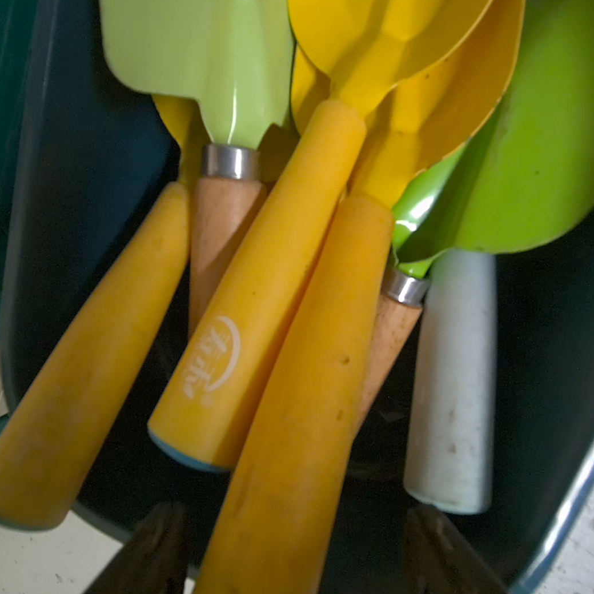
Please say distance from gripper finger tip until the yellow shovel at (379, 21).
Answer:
5.5in
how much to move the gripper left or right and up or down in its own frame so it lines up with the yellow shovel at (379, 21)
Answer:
right 1.0in, then up 4.3in
